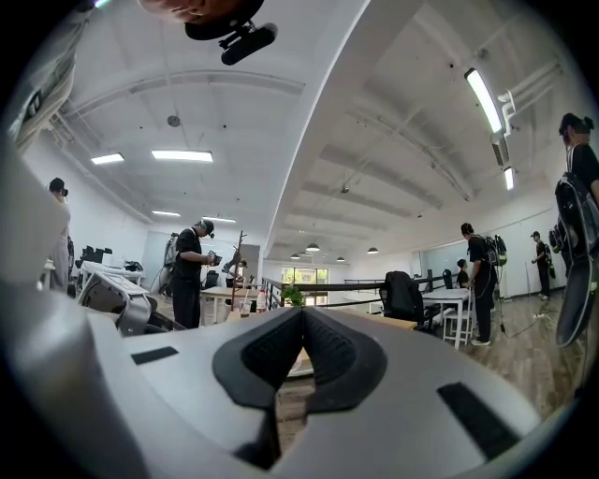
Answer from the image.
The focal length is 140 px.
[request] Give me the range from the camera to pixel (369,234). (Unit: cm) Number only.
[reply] 690
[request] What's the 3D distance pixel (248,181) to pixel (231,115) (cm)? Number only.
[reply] 206
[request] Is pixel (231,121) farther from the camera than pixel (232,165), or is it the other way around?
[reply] pixel (232,165)
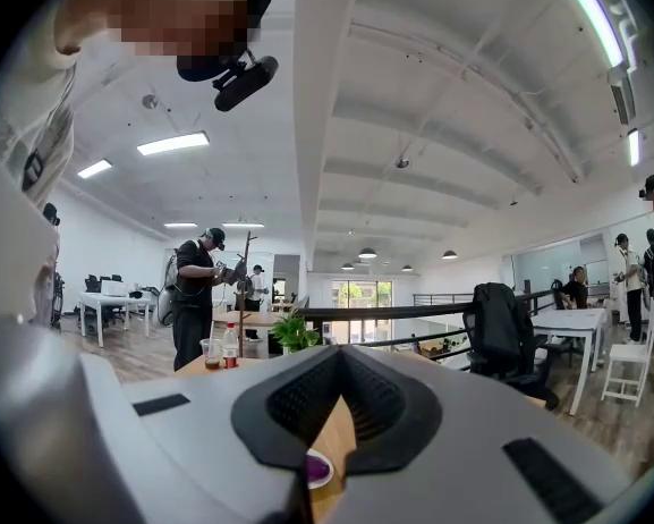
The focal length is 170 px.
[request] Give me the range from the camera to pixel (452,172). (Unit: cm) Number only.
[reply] 298
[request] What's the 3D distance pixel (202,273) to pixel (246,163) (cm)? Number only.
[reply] 290
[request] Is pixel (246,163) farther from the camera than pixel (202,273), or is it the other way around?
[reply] pixel (246,163)
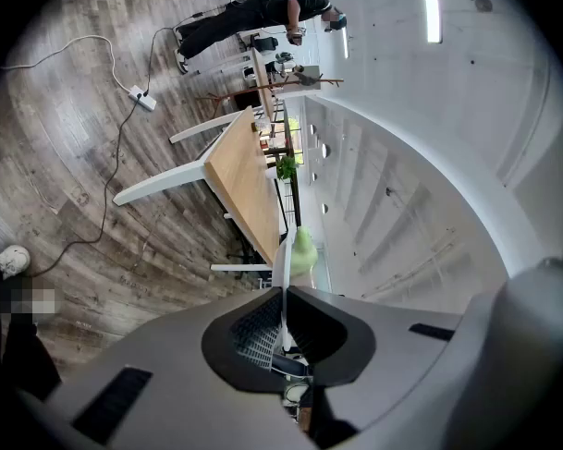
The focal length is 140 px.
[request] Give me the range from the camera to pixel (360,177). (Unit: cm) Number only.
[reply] 492
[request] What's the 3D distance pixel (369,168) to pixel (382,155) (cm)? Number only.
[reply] 88
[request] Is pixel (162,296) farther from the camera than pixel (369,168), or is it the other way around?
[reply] pixel (369,168)
